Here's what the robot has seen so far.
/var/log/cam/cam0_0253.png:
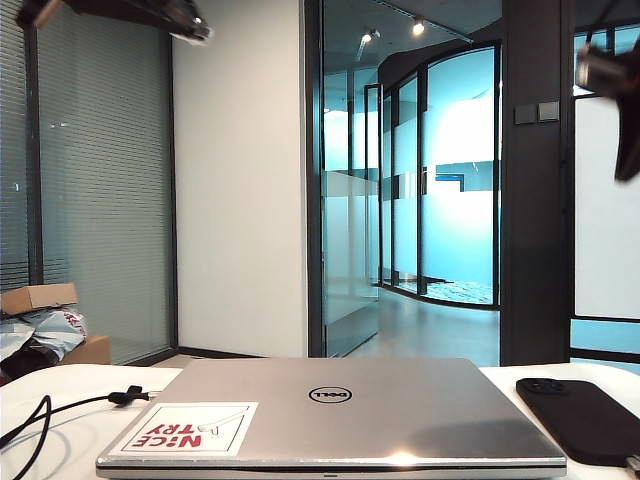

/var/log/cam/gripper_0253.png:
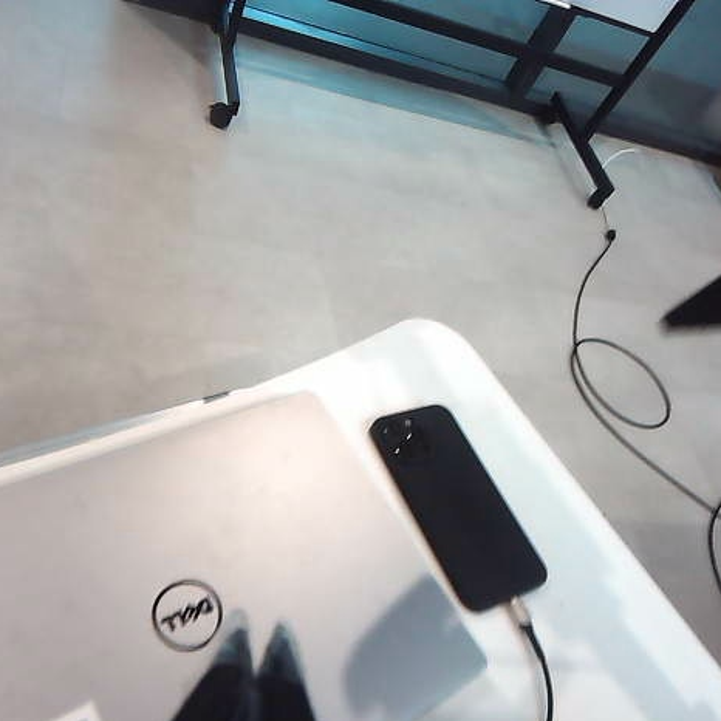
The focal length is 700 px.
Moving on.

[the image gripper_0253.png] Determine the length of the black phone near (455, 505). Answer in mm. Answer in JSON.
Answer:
{"value_mm": 162}
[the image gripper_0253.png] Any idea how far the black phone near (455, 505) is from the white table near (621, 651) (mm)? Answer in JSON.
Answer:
{"value_mm": 158}
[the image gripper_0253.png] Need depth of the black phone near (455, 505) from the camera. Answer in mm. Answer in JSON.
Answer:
{"value_mm": 530}
